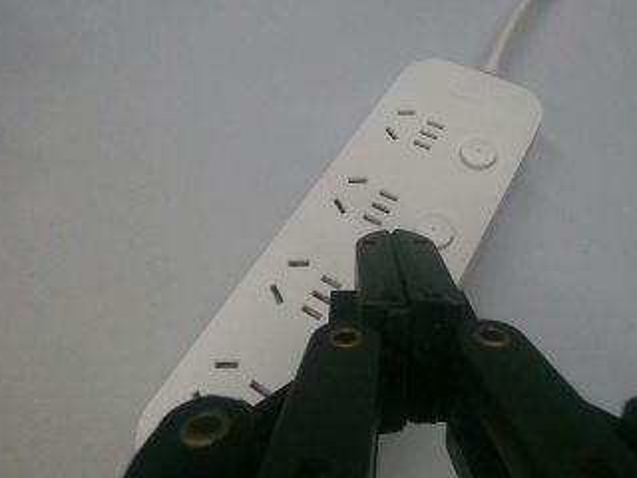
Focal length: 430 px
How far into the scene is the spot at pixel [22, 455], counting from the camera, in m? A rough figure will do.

0.16 metres, roughly.

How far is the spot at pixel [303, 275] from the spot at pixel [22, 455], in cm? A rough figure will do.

roughly 12 centimetres

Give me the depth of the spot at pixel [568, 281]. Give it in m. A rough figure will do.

Close to 0.18 metres.

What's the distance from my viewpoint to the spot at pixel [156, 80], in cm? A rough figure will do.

The spot at pixel [156, 80] sits about 26 centimetres away.

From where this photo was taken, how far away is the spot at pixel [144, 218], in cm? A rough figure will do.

21 centimetres or so.

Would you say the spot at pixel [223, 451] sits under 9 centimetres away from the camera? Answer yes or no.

yes

